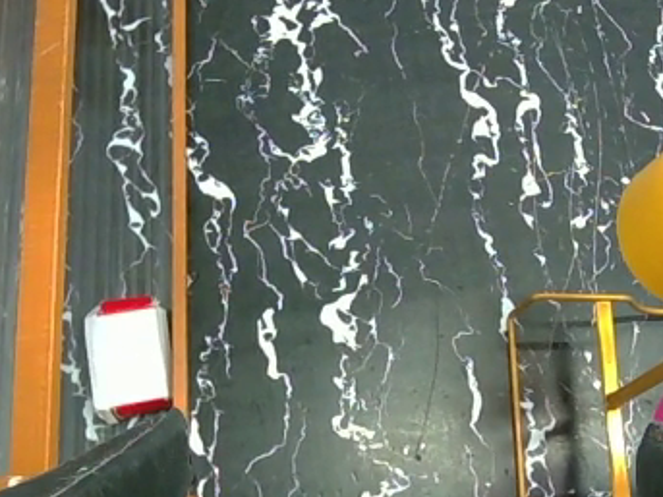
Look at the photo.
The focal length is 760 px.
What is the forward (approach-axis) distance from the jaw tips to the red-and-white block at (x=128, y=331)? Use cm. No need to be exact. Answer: around 25 cm
